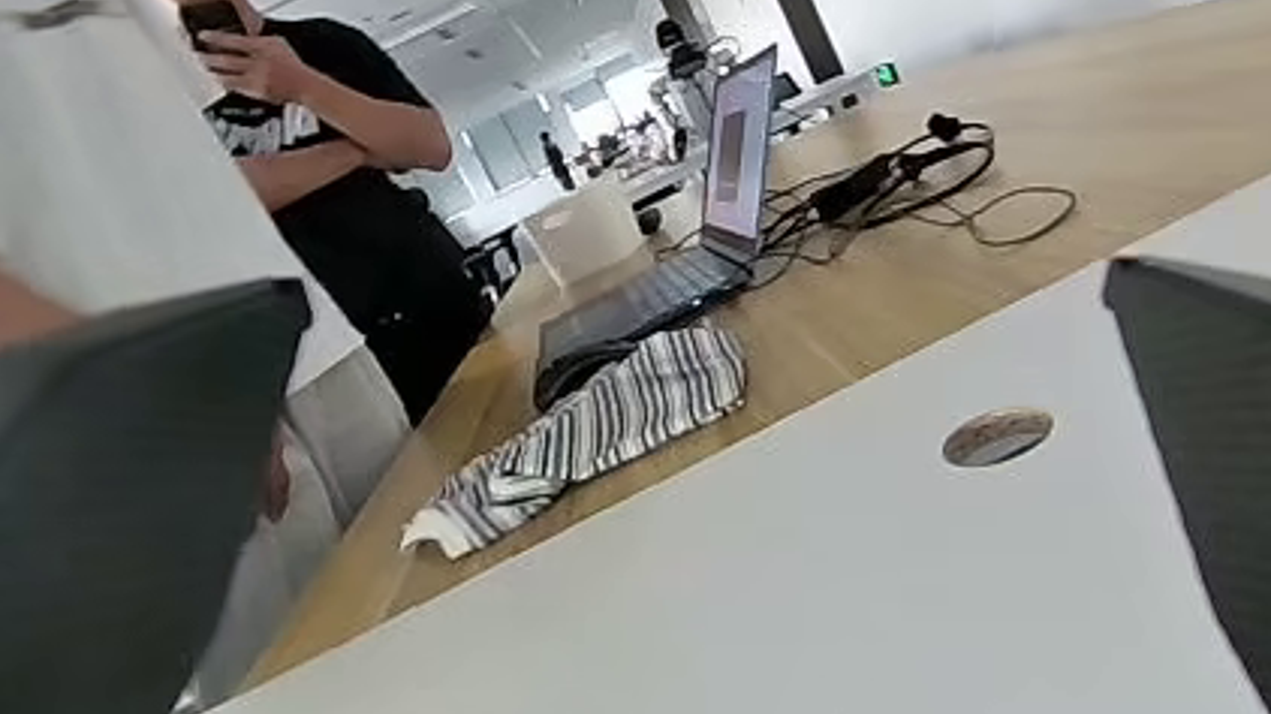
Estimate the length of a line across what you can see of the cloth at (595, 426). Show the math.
Physical size ≈ 28.7 cm
Opposite edges: (405, 531), (738, 349)
Size in pixels = sqrt((738 - 405)^2 + (531 - 349)^2) = 379 px
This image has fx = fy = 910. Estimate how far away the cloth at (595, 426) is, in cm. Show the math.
Depth = focal length * physical size / size in pixels = 910 * 28.7 / 379 = 68.9 cm
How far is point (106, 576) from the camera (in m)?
0.064
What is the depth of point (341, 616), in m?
0.649
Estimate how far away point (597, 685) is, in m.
0.384
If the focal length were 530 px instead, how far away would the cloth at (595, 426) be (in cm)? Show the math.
Depth = focal length * physical size / size in pixels = 530 * 28.7 / 379 = 40.1 cm
